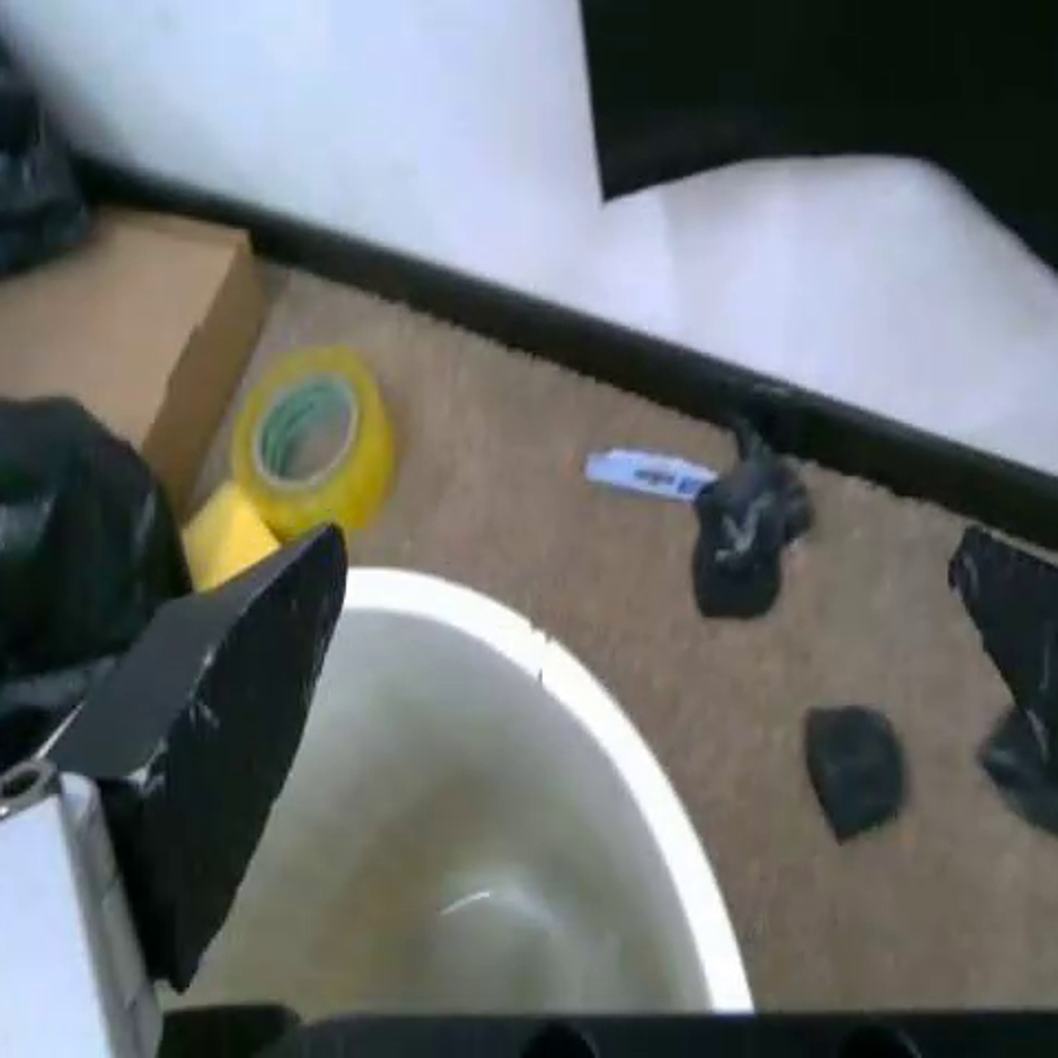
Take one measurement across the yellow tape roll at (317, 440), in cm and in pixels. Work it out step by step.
Real size ≈ 12.7 cm
Endpoints: (231, 452), (391, 431)
Apparent size = √((391 - 231)² + (452 - 431)²) = 161 px
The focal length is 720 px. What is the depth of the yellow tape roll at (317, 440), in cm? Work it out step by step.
Distance from the camera = focal length × real size / apparent size = 720 × 12.7 / 161 = 56.8 cm
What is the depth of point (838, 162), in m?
0.374
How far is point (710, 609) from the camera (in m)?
0.505
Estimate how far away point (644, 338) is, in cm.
53.6
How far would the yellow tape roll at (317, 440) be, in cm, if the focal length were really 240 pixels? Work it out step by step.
Distance from the camera = focal length × real size / apparent size = 240 × 12.7 / 161 = 18.9 cm
